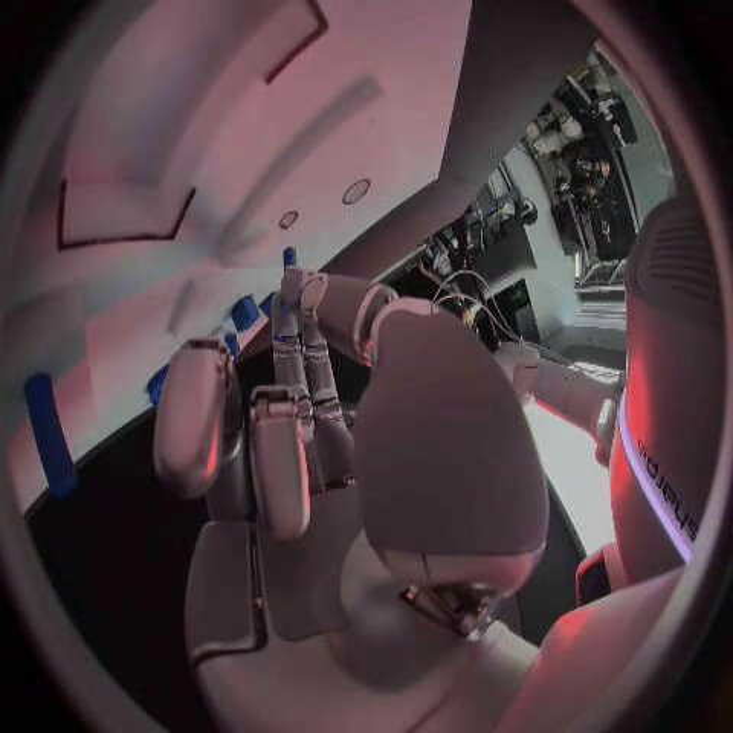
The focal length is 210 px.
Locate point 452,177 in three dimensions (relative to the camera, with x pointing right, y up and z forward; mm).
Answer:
(120, 199, 213)

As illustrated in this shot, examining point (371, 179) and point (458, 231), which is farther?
point (458, 231)

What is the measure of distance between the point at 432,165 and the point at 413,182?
0.024 metres

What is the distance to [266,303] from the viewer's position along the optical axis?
18.7cm

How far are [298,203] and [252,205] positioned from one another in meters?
0.029

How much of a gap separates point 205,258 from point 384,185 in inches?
5.49

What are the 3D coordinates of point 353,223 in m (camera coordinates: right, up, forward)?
(-0.008, 0.109, 0.181)

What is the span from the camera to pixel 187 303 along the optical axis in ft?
0.337

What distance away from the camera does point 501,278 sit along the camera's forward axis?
4.014 feet

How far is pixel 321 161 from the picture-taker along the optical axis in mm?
81

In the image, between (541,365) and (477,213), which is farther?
(477,213)

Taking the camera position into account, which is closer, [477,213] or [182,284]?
[182,284]

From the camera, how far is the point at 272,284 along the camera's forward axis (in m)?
0.176

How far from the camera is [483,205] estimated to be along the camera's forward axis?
45.02 inches

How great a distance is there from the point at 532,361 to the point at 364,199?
0.468m

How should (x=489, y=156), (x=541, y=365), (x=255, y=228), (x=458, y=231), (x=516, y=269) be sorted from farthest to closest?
1. (x=516, y=269)
2. (x=458, y=231)
3. (x=541, y=365)
4. (x=489, y=156)
5. (x=255, y=228)

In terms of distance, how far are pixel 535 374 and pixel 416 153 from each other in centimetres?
46.4

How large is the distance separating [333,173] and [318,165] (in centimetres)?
1.5

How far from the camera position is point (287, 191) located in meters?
0.085

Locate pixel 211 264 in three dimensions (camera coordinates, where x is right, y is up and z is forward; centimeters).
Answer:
(-8.7, 4.7, 9.5)

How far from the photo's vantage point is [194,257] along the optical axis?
79mm

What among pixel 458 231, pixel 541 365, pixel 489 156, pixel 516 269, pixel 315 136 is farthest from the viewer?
pixel 516 269

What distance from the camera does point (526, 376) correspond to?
0.390 m
